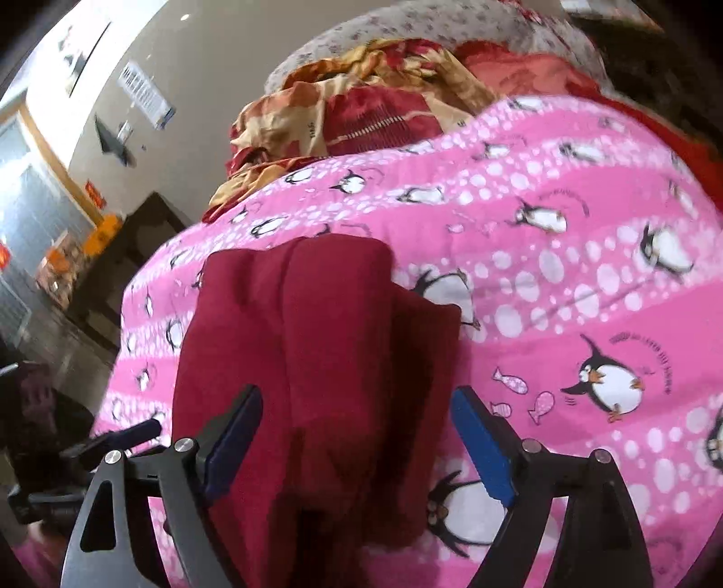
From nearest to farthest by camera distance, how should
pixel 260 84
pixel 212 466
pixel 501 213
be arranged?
pixel 212 466, pixel 501 213, pixel 260 84

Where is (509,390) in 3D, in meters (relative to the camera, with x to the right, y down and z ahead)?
(0.095, 0.048, 0.149)

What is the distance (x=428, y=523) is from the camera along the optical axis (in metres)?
0.117

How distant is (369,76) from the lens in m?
0.517

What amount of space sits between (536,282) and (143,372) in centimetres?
54.9

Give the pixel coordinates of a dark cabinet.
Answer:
(135, 244)

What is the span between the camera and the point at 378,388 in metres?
0.139

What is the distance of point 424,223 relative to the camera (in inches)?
8.71

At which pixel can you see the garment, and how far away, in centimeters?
(316, 339), 15.0 centimeters

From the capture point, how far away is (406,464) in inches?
5.26

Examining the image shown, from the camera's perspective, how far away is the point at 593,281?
0.138 m

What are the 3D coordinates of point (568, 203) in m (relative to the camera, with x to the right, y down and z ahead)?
(0.171, -0.087, 0.163)

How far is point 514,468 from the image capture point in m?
0.061

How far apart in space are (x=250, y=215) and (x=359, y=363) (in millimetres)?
335

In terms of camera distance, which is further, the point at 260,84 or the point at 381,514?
the point at 260,84

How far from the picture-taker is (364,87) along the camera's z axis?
501mm

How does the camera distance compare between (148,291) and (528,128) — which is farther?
(148,291)

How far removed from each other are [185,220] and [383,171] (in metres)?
1.806

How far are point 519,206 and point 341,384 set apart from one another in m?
0.203
